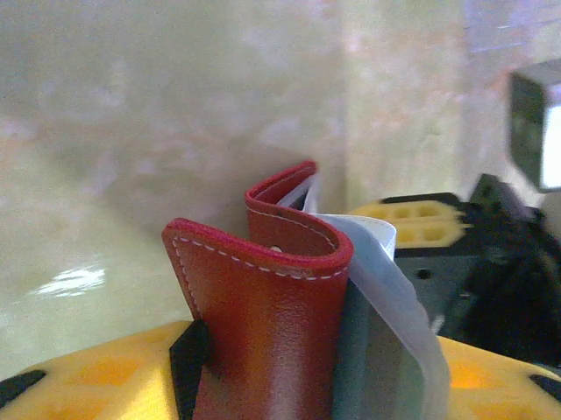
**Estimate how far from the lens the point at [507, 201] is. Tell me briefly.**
The depth is 16.3 centimetres.

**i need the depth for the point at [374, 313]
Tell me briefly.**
Maybe 7.7 centimetres.

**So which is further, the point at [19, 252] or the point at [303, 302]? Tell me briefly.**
The point at [19, 252] is the more distant one.

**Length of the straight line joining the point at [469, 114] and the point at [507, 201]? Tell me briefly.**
I get 12.4 centimetres.

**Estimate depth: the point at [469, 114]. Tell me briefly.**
26.0 centimetres.

